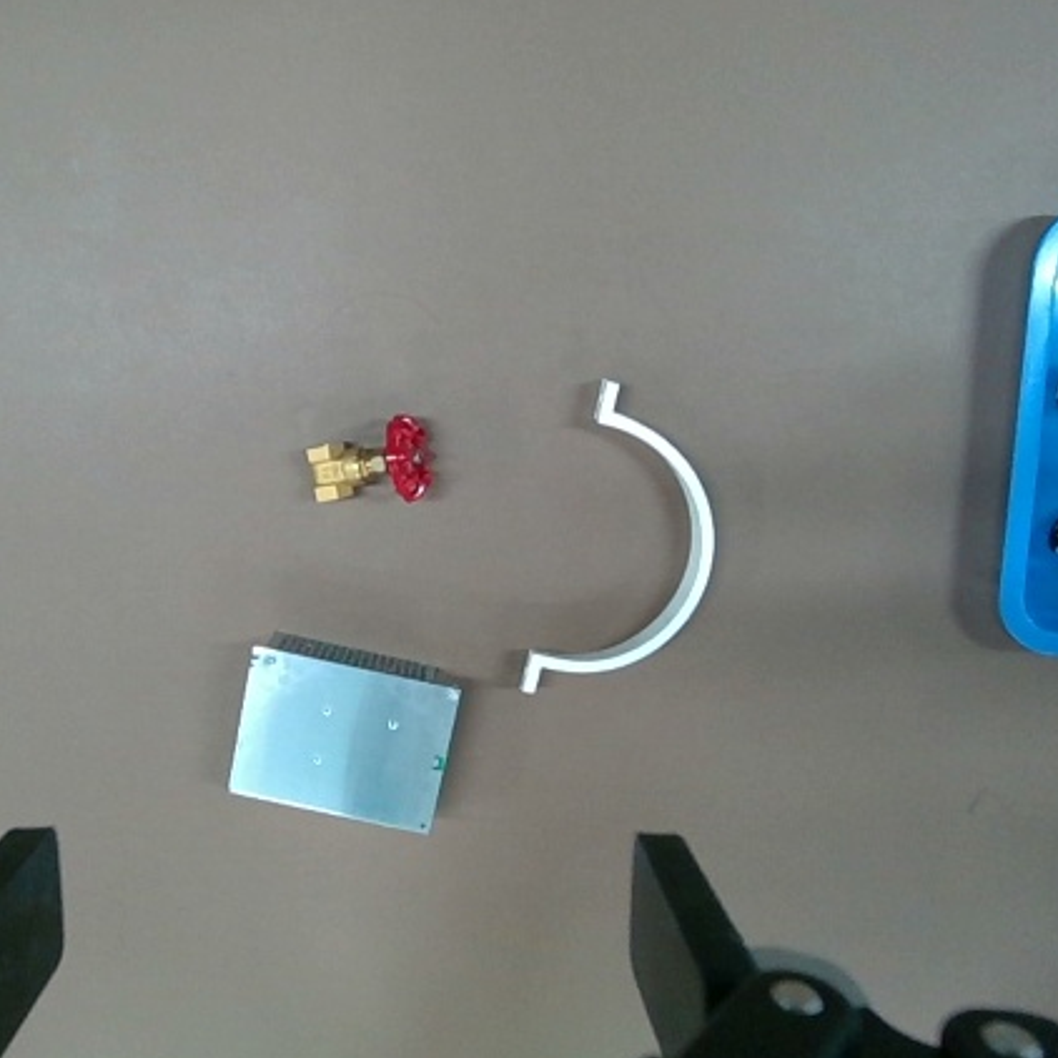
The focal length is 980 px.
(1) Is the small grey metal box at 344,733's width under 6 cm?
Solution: Nope
